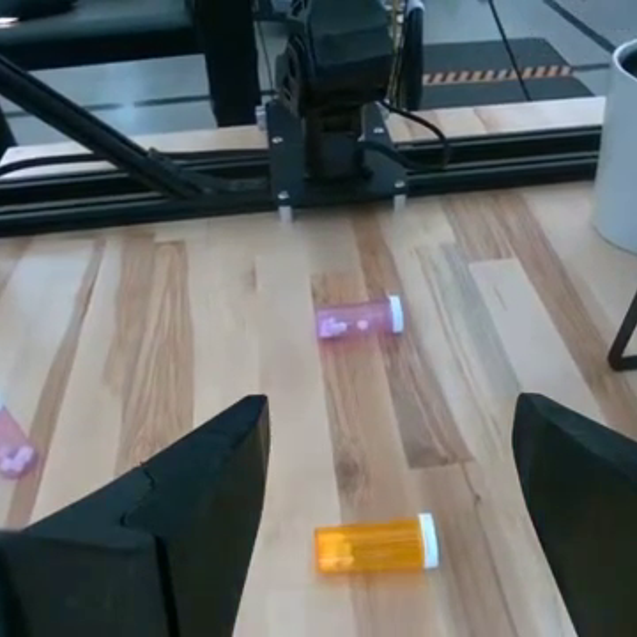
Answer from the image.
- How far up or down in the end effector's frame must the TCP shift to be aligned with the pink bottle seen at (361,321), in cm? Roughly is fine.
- 9 cm down
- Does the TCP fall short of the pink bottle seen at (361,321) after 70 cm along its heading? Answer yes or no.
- No
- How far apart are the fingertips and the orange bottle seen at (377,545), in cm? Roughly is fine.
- 21 cm
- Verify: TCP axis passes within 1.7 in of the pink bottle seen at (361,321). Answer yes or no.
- No
